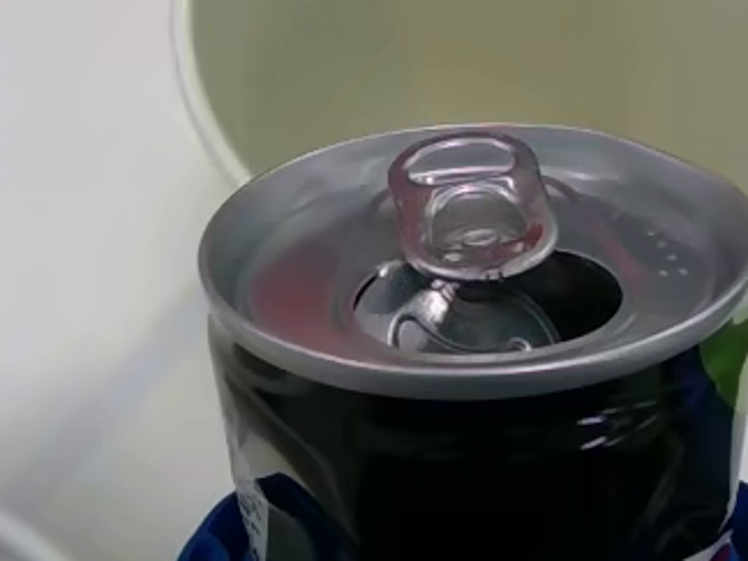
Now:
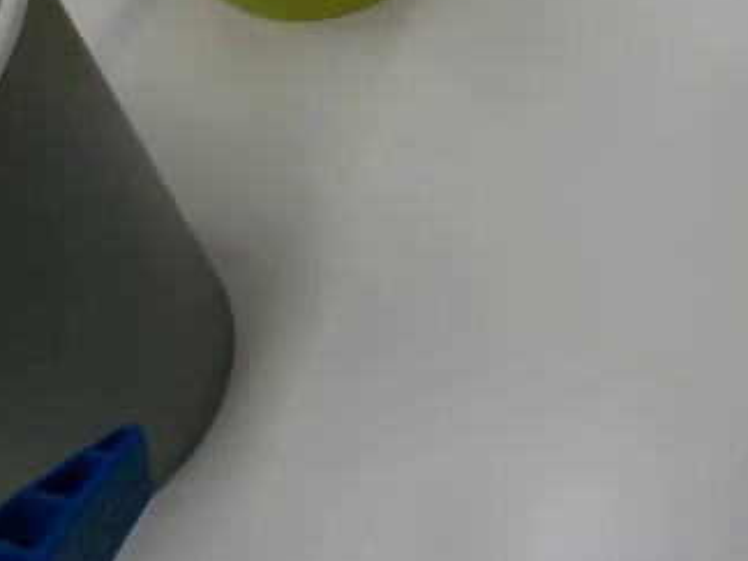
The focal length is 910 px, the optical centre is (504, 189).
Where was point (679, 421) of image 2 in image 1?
out of view
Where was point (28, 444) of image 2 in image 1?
out of view
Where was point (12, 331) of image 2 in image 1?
out of view
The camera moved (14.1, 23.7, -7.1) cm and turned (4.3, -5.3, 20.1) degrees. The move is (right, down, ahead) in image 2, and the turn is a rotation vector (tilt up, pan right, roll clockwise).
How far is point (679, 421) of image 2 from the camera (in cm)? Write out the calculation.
In image 1: out of view, so can't triangulate
Depth ~ 38.1 cm
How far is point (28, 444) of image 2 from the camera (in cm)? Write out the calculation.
In image 1: out of view, so can't triangulate
Depth ~ 28.8 cm
